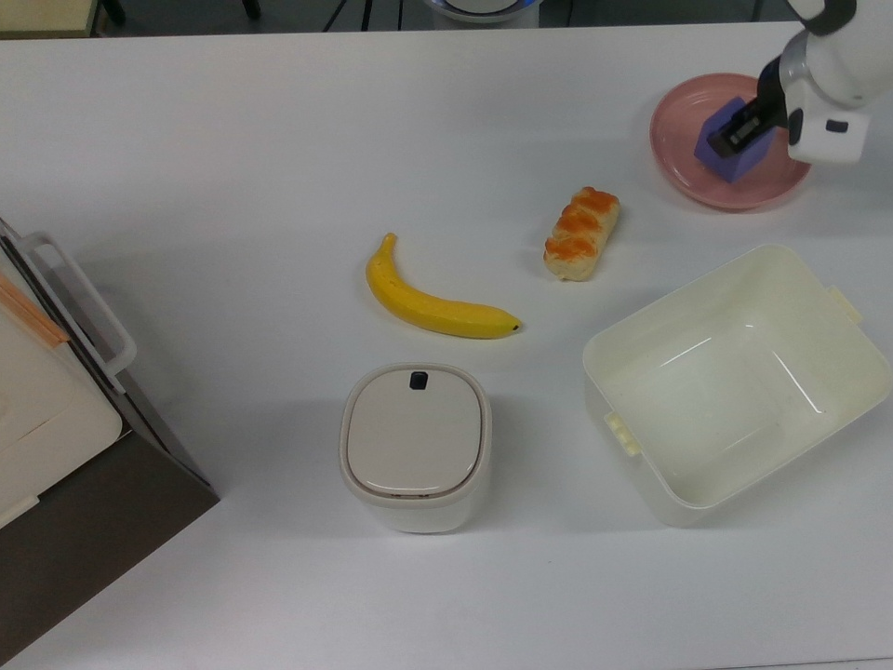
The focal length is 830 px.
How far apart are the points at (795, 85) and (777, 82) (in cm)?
4.2
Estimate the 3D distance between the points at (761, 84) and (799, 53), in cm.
8.2
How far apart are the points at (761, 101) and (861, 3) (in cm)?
18.1
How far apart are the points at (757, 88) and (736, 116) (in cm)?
6.0
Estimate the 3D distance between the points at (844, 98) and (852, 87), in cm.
1.5
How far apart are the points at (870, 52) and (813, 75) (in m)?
0.073
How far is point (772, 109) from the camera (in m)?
0.804
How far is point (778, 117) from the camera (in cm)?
80.8
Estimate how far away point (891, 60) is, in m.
0.644
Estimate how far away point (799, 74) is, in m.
0.734
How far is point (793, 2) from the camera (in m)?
0.678
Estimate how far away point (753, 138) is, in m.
0.877
